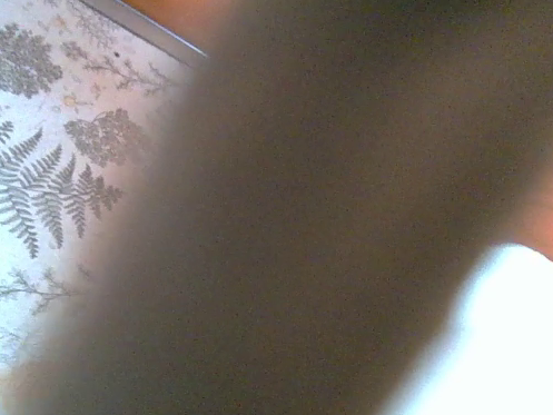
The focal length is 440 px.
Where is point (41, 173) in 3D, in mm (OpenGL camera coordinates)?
(-181, 27, -322)

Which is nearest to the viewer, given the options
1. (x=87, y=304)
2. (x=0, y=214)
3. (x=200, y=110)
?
(x=0, y=214)

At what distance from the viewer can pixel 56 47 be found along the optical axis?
35.4 centimetres

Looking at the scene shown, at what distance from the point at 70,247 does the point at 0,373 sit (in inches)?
3.81

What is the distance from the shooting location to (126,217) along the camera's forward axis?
356mm

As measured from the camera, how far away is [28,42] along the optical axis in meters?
0.340

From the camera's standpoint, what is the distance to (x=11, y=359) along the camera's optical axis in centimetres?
28.0

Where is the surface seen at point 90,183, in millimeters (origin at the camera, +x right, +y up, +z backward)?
(-152, 20, -344)

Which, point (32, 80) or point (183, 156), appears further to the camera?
point (183, 156)

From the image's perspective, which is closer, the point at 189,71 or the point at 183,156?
the point at 183,156

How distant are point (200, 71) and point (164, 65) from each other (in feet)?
0.141

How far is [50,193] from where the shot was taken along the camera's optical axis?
0.323 m

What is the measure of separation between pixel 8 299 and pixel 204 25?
1.045ft

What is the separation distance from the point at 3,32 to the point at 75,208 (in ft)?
0.497

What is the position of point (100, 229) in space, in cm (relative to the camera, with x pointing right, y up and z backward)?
(-14.1, -1.8, -34.0)

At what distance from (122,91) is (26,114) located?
8.7 centimetres

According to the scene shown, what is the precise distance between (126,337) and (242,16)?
0.321 meters

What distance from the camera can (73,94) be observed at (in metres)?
0.354

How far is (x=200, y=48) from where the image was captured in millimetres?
463

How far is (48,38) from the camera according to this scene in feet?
1.153

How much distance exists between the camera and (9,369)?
0.912ft

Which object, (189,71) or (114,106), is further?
(189,71)

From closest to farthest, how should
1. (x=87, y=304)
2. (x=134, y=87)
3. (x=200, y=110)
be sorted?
(x=87, y=304), (x=134, y=87), (x=200, y=110)
